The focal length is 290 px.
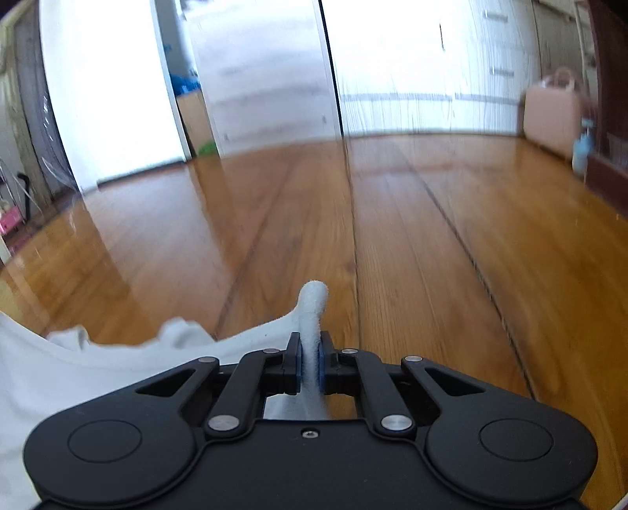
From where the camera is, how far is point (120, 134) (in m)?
1.010

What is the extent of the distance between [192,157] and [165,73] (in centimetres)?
37.4

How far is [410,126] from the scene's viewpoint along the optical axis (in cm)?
83.3

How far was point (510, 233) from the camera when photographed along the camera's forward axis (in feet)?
1.056

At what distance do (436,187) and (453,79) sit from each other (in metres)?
0.595

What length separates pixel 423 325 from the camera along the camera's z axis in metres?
0.238

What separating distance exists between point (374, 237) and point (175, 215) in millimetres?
399

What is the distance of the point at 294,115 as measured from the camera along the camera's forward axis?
0.844 metres

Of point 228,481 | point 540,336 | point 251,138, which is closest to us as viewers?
point 228,481

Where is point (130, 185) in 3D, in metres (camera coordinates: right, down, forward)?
(-0.675, -0.327, 0.942)

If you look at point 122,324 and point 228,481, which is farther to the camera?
point 122,324

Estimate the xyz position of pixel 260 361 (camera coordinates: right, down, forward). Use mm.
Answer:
(-15, 29, 89)

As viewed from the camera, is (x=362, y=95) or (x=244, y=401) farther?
(x=362, y=95)

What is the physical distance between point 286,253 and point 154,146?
1.013m

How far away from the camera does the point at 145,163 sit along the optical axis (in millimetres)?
1064

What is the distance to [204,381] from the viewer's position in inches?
2.97

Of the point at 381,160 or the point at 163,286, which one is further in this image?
the point at 381,160

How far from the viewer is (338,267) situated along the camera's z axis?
1.057 feet

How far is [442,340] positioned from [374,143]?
2.224ft

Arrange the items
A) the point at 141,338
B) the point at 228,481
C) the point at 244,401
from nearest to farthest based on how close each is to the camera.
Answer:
the point at 228,481 < the point at 244,401 < the point at 141,338

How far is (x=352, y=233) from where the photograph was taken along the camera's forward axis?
375 mm

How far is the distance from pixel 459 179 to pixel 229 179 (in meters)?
0.515

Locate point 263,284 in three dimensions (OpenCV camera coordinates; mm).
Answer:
(-47, 15, 317)
